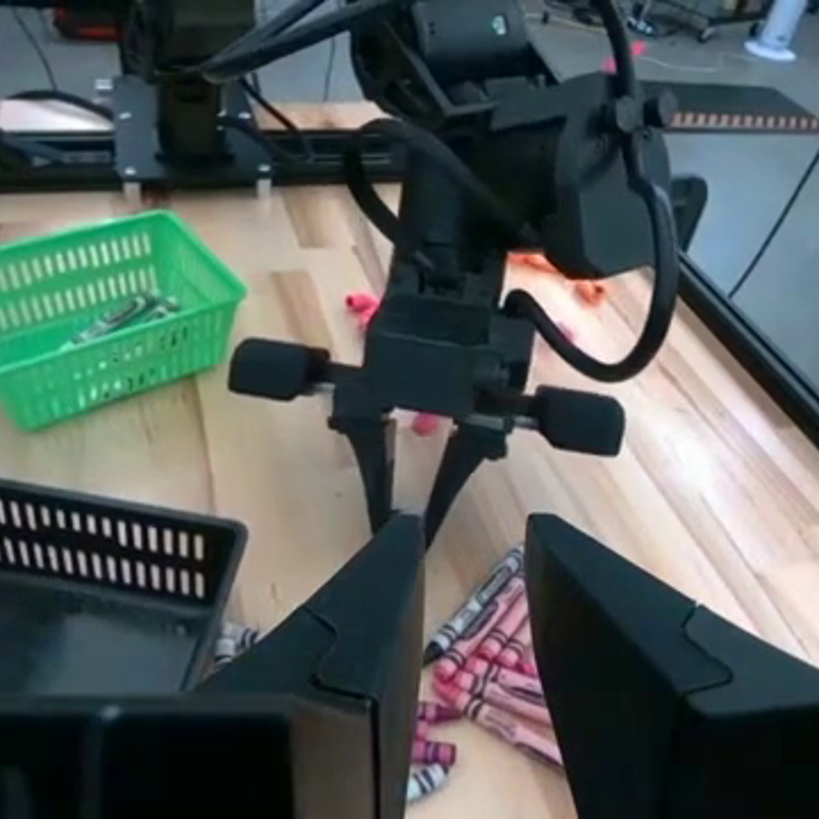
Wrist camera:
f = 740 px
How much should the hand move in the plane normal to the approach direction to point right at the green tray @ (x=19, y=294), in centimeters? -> 25.7 cm to the left and 3.4 cm down
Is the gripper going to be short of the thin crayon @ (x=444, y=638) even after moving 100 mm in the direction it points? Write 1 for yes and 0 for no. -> 1
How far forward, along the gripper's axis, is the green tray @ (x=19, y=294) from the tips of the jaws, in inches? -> 14.0 in
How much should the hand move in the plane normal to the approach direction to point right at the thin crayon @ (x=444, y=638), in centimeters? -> 0.3 cm to the right and 16.4 cm down
